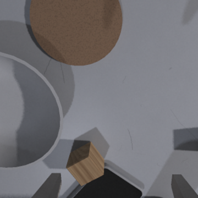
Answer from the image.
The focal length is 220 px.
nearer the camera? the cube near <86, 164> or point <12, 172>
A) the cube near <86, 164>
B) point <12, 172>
A
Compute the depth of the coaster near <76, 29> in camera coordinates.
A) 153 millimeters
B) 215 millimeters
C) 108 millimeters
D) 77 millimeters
B
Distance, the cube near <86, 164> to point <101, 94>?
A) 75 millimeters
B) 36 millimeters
A
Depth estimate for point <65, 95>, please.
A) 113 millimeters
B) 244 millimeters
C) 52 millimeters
B
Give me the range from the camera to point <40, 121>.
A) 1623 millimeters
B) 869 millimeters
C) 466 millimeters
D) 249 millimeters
D
